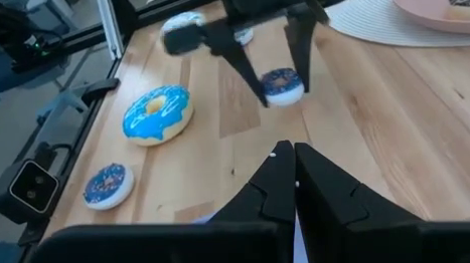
Query: Hey, how wide's the blue-iced donut at [282, 81], in inches?
Result: 1.4 inches
Query: Depth estimate for the blue-iced donut at [282, 81], please. Report lengths in inches.
Result: 12.5 inches
